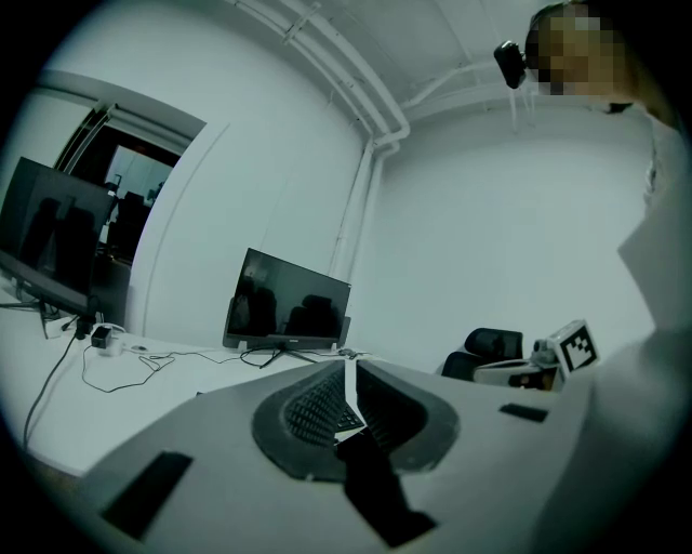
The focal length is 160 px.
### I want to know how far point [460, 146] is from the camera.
1.160 meters

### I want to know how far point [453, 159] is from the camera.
1.178 meters

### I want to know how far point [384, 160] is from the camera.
1.566 meters

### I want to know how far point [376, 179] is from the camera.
1.489 meters

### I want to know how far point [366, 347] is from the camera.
1.274 meters

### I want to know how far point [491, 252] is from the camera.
0.894 meters

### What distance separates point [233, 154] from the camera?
0.633 meters

